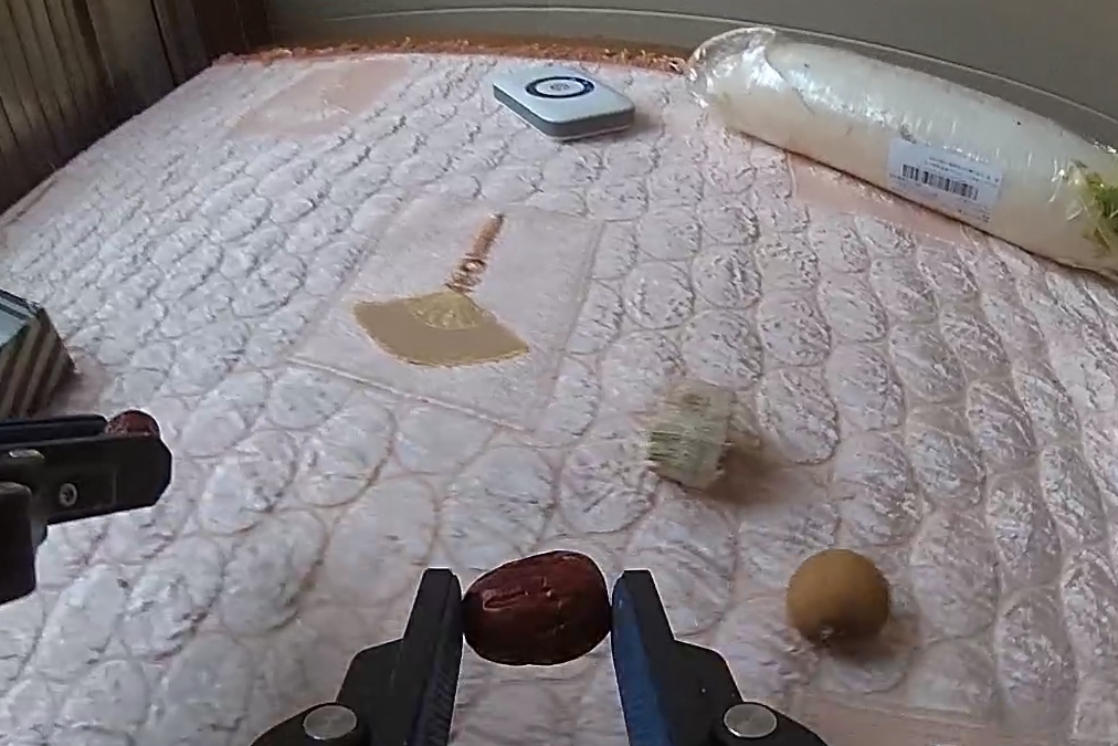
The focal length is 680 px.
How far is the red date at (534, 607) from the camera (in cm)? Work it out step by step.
Real span ≈ 2.0 cm
Endpoints: (524, 557), (546, 665)
Span in the image = √((546 − 524)² + (665 − 557)²) = 110 px
Distance from the camera = focal length × real span / span in the image = 680 × 2.0 / 110 = 12.4 cm
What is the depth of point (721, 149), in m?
0.354
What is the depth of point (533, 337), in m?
0.253
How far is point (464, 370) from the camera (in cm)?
24.4
